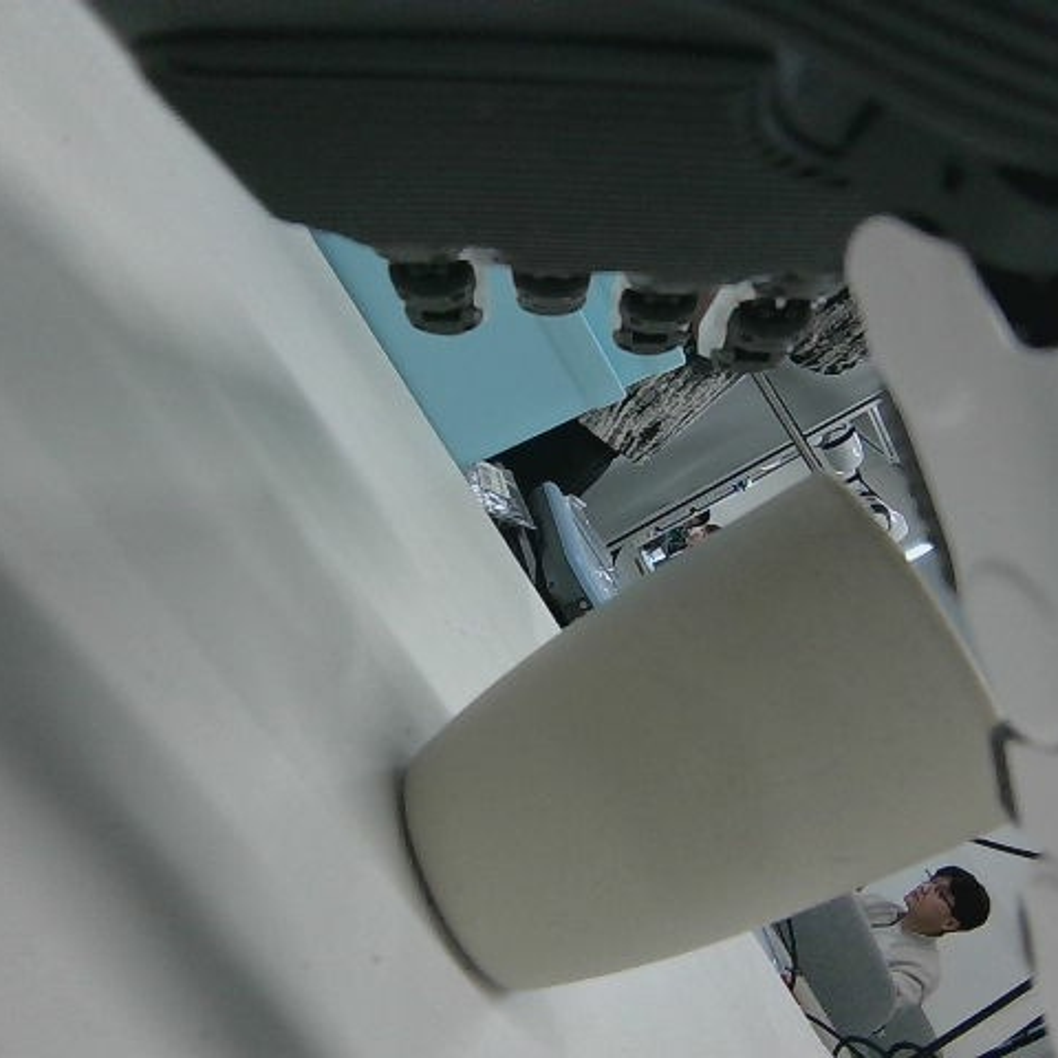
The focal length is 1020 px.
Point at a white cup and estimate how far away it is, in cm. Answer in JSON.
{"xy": [754, 737], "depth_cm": 17.4}
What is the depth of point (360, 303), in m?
0.466
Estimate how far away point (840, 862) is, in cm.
17.9
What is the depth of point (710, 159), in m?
0.080
